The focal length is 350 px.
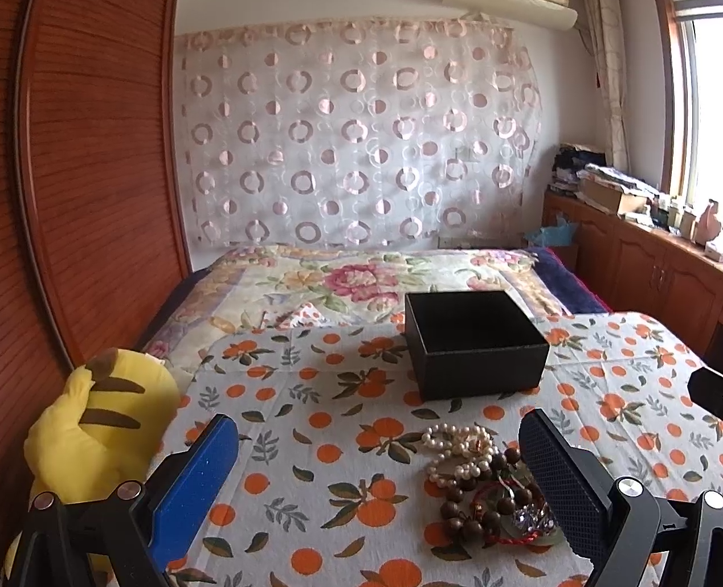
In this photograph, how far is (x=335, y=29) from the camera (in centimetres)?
168.6

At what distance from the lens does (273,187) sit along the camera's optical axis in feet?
6.84

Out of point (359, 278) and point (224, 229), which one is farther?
point (224, 229)

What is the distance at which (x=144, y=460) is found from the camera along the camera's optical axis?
38.2 centimetres

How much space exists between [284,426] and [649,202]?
208.2 cm

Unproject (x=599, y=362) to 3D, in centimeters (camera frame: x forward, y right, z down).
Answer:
(35.6, 29.3, 8.1)

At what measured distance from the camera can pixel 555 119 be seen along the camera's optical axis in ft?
6.29

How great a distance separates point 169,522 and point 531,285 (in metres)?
1.36

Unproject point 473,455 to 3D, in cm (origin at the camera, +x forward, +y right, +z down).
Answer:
(24.4, 8.7, 12.7)

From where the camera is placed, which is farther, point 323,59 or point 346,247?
point 346,247

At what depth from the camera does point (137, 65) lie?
0.78 metres

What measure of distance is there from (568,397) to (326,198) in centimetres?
199.8

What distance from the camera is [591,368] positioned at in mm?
346

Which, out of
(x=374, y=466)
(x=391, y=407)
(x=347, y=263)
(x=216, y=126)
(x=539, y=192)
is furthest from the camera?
(x=539, y=192)

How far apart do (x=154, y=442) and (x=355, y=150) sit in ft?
6.39

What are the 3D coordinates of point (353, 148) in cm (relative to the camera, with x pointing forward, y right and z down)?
(201.2, -5.6, -88.2)

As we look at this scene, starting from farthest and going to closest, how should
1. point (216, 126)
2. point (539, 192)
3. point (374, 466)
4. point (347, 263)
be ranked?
point (539, 192) > point (216, 126) > point (347, 263) > point (374, 466)

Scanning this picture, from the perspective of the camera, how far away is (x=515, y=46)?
1700 millimetres

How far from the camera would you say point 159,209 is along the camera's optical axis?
3.525 feet

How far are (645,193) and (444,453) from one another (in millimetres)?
1951

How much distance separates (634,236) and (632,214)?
6.60 inches

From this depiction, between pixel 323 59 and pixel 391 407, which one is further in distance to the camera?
pixel 323 59

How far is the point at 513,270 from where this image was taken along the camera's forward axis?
135.6 centimetres
